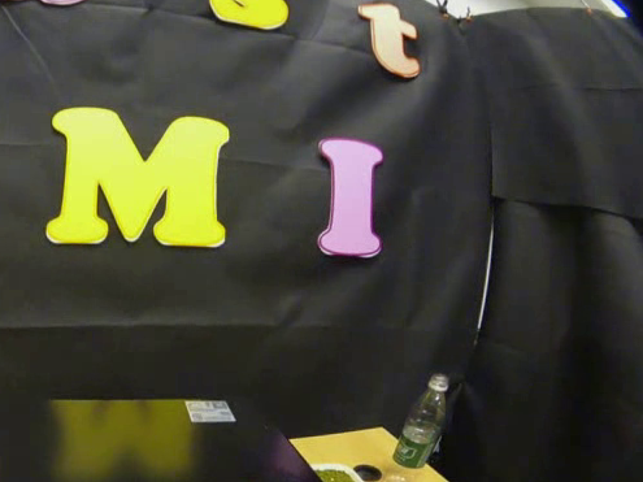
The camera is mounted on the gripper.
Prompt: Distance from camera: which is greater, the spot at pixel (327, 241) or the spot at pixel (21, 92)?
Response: The spot at pixel (327, 241).

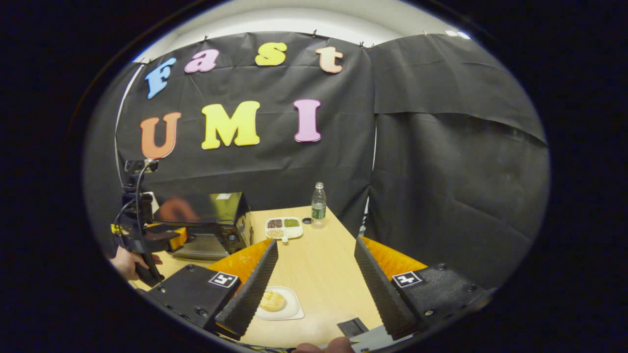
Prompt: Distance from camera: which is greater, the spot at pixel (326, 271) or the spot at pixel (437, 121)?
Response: The spot at pixel (437, 121).

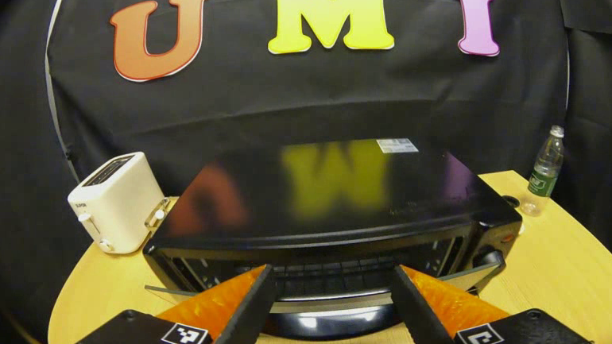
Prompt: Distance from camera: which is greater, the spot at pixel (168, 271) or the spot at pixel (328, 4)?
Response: The spot at pixel (328, 4).

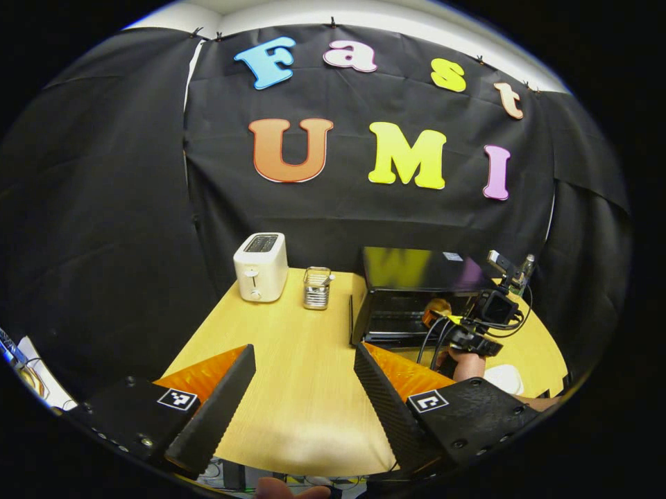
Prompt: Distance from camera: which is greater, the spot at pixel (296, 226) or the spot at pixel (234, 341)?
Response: The spot at pixel (296, 226).

